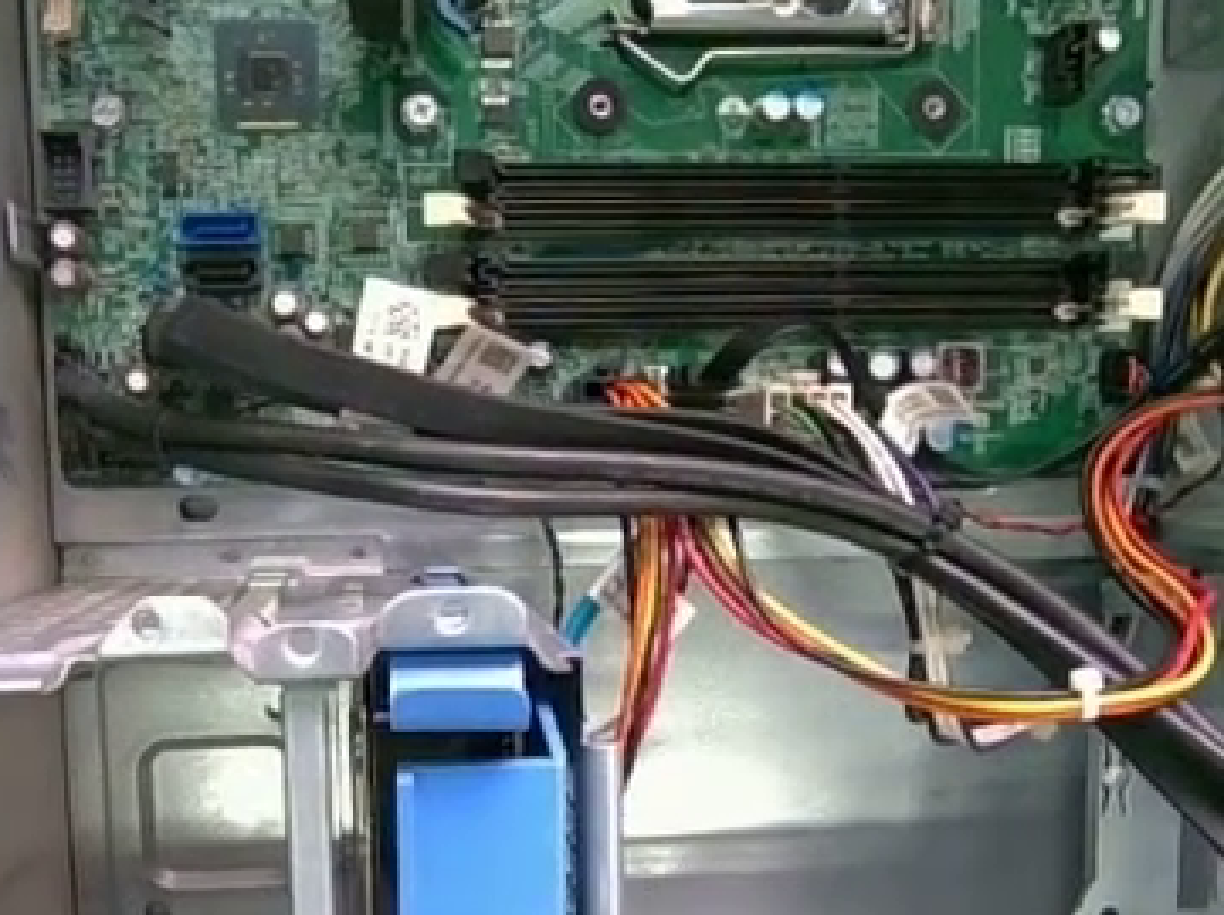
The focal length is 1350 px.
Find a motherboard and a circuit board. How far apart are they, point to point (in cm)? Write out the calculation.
Motherboard: at (625, 89), depth ≈ 29.2 cm
Circuit board: at (354, 130), depth ≈ 28.9 cm
Difference across the image ≈ 6.0 cm
Depth difference = 29.2 - 28.9 = 0.3 cm
Total distance = √(difference across the image² + depth difference²) = √(6.0² + 0.3²) = 6.0 cm
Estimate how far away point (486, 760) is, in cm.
16.5
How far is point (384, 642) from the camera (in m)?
0.160
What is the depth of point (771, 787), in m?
0.332
